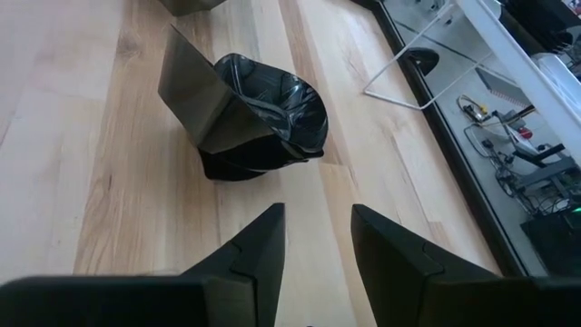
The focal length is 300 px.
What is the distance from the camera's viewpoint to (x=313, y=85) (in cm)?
34.6

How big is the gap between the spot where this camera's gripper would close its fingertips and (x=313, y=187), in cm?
15.5

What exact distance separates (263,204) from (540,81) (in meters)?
0.23

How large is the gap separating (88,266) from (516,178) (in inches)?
139.16

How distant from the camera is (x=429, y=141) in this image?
16.39 inches

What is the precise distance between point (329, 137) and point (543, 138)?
4078 mm

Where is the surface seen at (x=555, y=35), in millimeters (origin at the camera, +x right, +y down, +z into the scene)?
(240, -117, 266)

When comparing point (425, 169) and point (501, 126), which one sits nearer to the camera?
point (425, 169)

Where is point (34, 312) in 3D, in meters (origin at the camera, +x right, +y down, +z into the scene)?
(-0.032, 0.018, 0.036)

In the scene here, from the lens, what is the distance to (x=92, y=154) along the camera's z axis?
0.18 metres

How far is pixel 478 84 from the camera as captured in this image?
151.49 inches

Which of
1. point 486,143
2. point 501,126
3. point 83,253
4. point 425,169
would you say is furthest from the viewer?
point 501,126

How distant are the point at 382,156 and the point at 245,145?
21.7 centimetres

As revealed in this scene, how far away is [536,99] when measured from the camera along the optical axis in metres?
0.21

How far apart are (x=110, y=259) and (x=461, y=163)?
1.343 feet

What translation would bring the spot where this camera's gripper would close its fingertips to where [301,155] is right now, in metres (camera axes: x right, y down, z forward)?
(-0.004, -0.024, 0.080)

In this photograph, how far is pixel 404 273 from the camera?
0.07 metres

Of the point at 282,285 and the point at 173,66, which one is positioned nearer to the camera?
the point at 173,66

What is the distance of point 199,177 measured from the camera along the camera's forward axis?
0.21 metres

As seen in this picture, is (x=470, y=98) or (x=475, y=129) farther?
(x=470, y=98)

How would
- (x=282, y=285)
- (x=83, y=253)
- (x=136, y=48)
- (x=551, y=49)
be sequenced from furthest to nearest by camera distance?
(x=551, y=49) → (x=136, y=48) → (x=282, y=285) → (x=83, y=253)

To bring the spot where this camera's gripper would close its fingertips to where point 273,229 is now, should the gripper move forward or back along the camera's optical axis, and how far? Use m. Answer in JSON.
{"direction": "back", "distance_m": 0.027}

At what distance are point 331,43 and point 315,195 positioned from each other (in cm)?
26.4

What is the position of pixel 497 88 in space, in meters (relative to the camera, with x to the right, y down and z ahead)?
(2.919, -1.074, 4.112)

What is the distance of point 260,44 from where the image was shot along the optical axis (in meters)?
0.34

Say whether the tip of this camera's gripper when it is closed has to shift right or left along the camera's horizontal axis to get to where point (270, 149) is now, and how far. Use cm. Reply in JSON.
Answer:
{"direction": "left", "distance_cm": 2.2}

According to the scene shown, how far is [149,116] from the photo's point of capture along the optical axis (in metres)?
0.22
